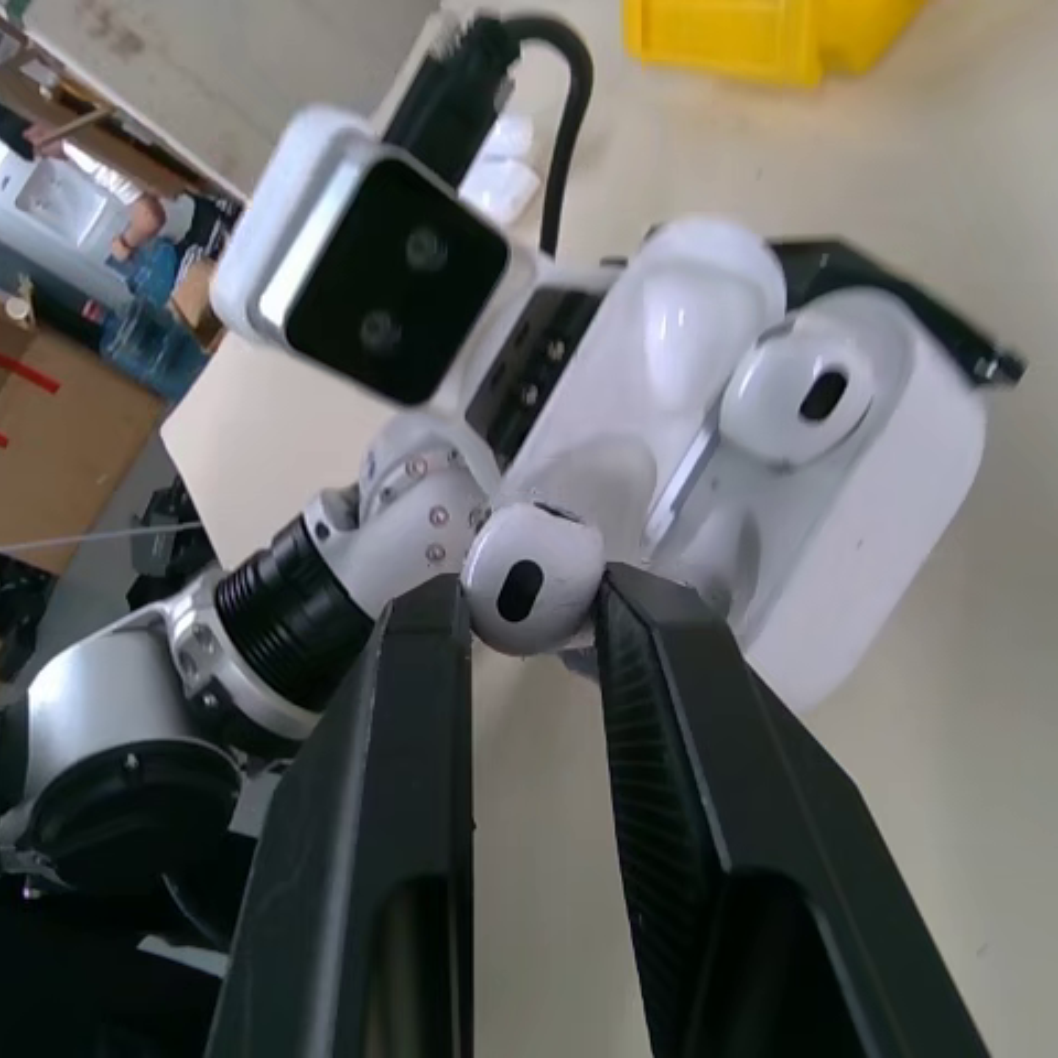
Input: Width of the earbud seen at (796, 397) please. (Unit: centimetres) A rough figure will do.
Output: Just about 2 centimetres.
